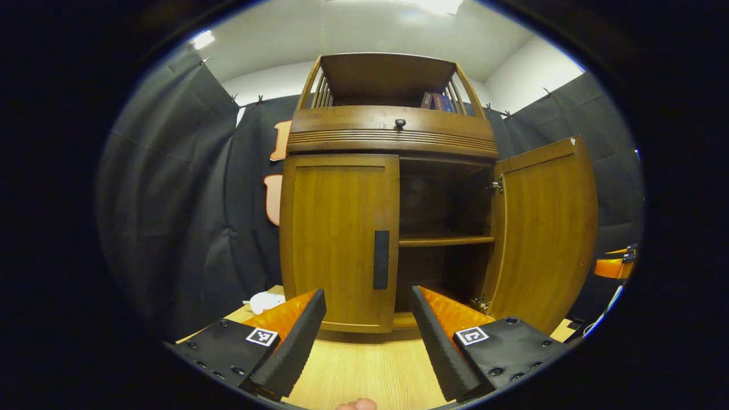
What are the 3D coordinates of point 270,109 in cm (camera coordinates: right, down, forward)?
(-65.7, -75.4, 99.4)

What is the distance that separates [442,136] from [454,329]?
47.7cm

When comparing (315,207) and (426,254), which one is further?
(426,254)

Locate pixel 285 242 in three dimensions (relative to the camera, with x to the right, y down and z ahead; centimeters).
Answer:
(-19.5, 10.3, 41.5)

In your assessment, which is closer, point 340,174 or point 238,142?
point 340,174

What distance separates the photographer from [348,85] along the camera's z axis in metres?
0.752

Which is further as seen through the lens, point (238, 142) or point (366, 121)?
point (238, 142)

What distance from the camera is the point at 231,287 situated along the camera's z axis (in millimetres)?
760

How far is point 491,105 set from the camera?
3.374 ft

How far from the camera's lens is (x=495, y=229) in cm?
39.8

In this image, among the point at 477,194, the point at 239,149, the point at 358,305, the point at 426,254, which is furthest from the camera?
the point at 239,149

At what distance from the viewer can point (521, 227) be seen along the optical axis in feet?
0.973

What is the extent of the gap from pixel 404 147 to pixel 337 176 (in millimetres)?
182

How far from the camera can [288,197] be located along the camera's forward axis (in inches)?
16.78

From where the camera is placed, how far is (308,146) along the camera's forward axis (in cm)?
43.3

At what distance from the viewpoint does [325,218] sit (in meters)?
0.424

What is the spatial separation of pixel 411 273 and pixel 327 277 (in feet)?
1.601

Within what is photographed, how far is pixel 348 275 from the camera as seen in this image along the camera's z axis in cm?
41.2

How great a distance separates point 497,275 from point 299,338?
1.596 feet

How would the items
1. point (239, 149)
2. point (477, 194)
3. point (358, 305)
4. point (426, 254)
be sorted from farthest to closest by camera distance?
point (239, 149), point (426, 254), point (477, 194), point (358, 305)

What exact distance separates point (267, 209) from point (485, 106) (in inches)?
70.50

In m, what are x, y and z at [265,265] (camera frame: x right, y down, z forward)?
(-0.616, 0.421, 0.965)

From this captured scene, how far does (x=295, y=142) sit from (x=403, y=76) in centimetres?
65.1
